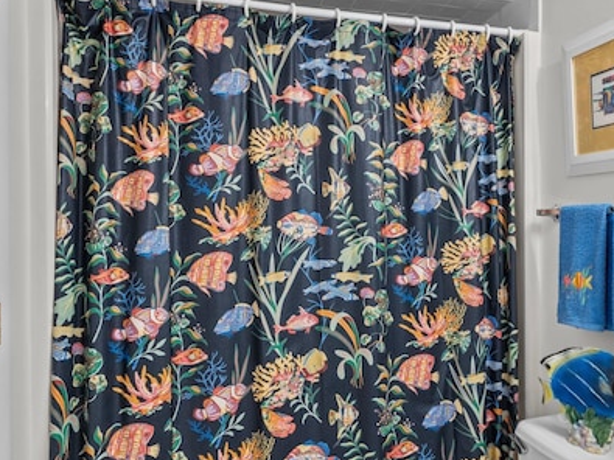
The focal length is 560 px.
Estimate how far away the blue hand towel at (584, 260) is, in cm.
175.4
